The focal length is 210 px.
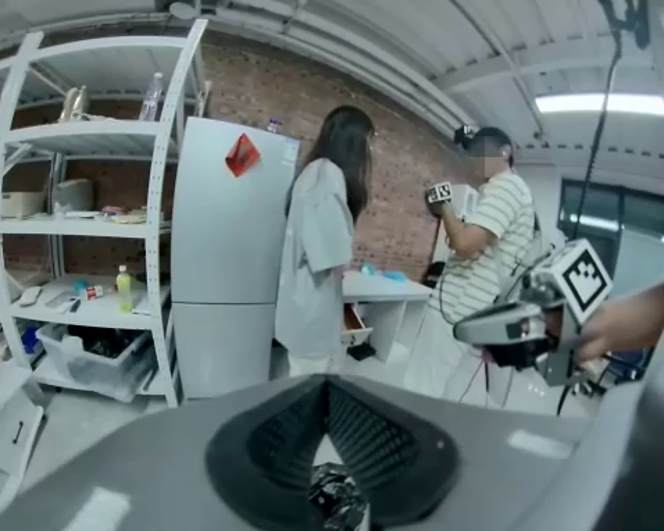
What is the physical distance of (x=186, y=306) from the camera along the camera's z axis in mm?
864

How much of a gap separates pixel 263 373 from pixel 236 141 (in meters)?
1.266

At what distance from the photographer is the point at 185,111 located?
41.33 inches

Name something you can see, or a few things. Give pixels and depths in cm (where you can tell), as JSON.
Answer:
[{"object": "fridge", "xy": [229, 260], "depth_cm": 92.0}, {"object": "bag", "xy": [334, 505]}]

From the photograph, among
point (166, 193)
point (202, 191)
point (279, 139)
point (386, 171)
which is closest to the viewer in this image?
point (202, 191)

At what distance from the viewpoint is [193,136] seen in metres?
0.711

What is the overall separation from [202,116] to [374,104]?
5.067 feet

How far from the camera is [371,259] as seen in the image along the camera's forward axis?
2171 mm

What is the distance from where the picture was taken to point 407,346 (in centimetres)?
208.9

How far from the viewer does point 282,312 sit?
2.359ft

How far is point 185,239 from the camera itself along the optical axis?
80.2 cm

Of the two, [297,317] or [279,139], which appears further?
[279,139]

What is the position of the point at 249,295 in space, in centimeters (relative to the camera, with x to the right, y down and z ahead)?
(-41.9, 15.0, 100.6)

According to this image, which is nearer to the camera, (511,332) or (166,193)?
(511,332)

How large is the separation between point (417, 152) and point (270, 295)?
2.228 metres

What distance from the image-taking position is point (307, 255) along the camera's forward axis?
0.620 m

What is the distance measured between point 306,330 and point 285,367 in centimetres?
108.0

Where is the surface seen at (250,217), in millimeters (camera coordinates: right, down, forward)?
(-376, -226, 922)
